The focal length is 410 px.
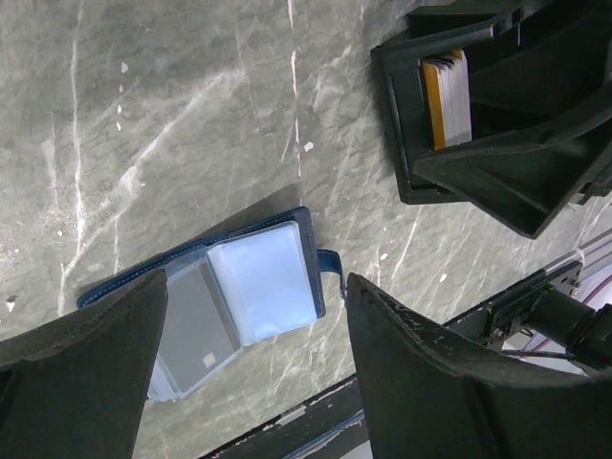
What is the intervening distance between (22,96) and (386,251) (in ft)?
0.972

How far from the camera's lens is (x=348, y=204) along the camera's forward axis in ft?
1.080

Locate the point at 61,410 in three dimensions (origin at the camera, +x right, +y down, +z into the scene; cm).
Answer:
(-4.5, 3.4, 7.2)

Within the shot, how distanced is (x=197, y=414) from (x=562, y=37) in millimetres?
365

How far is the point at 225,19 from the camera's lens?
0.222 m

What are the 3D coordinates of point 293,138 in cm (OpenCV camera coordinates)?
(-0.9, -6.1, 27.7)

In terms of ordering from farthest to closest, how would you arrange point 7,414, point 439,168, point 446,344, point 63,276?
point 439,168 → point 63,276 → point 446,344 → point 7,414

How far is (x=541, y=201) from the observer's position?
23.4 centimetres

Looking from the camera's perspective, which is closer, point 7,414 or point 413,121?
point 7,414

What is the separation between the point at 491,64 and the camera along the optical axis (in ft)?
0.913

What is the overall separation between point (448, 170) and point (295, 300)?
0.136 m

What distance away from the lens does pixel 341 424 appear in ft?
1.502

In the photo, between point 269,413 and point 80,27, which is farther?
point 269,413

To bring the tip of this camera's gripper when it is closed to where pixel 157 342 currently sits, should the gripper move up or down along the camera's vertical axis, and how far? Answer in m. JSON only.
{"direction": "down", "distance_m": 0.020}

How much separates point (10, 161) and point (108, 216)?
56 mm

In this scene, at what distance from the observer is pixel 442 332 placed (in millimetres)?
94

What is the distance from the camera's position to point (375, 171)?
0.332 m

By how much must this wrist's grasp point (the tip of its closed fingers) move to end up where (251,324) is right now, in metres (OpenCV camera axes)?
(-0.022, 0.052, 0.156)

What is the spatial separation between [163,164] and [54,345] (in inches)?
6.74

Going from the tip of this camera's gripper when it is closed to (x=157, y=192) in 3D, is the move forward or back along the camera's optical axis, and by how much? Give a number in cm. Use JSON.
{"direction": "forward", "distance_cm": 9.0}

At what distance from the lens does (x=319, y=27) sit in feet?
0.837

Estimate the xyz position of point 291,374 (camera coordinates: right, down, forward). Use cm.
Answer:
(-1.4, 13.3, 37.8)

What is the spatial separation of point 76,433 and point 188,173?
185 mm

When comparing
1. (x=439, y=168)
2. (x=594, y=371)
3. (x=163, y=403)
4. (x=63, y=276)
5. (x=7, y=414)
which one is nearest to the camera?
(x=7, y=414)

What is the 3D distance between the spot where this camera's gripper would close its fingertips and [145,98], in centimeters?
12.9

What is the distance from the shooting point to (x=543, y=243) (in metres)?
0.553

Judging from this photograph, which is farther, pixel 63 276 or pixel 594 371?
pixel 594 371
